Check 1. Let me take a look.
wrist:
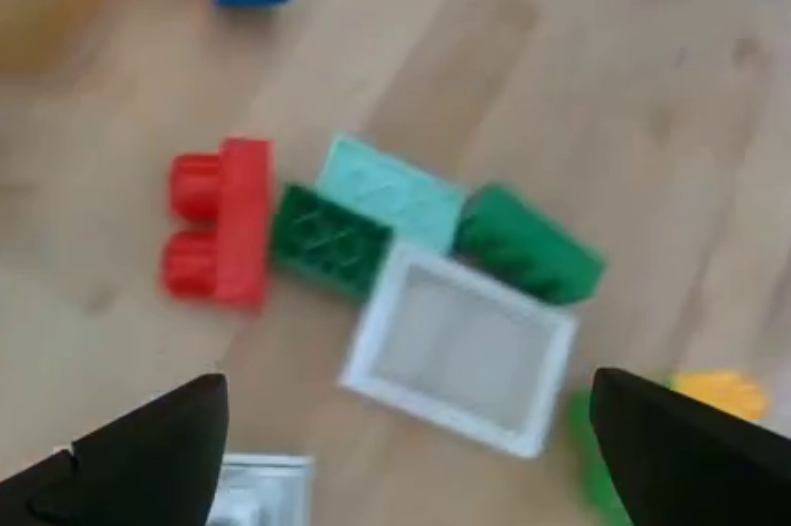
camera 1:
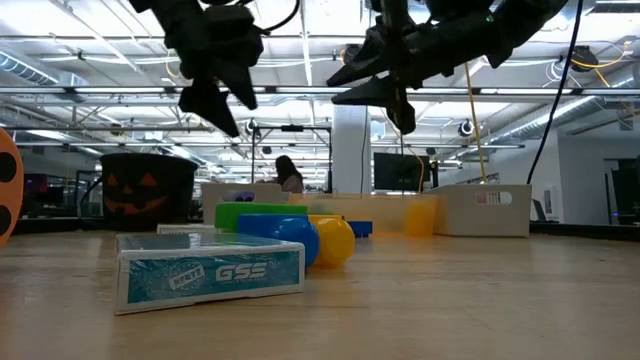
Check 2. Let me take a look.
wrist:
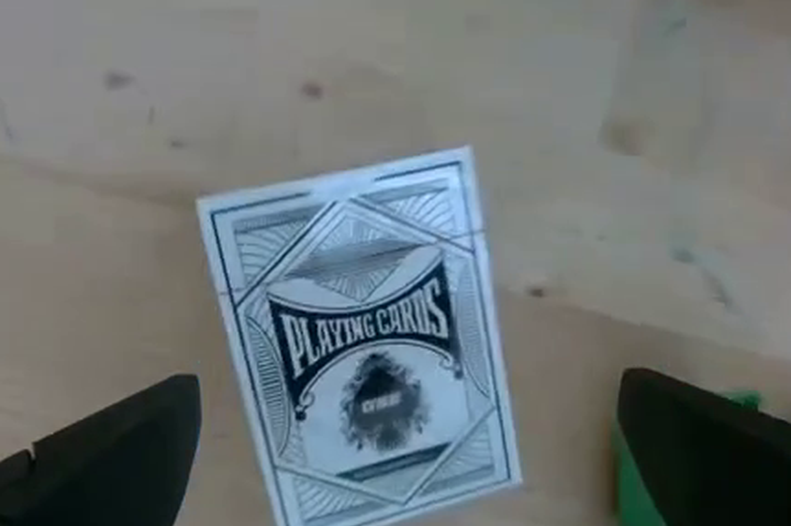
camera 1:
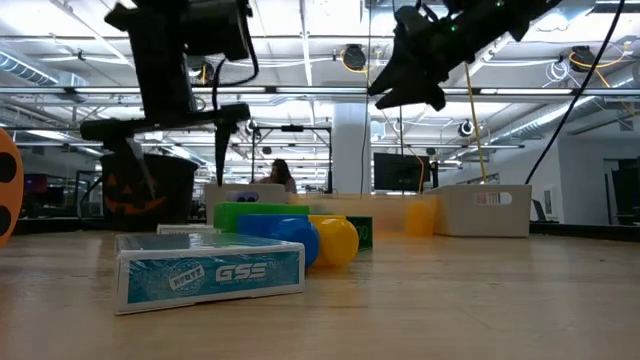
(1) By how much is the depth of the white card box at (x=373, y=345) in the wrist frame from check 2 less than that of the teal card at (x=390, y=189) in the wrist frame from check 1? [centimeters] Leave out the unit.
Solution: 11.4
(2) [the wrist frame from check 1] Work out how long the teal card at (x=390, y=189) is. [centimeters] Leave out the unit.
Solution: 6.4
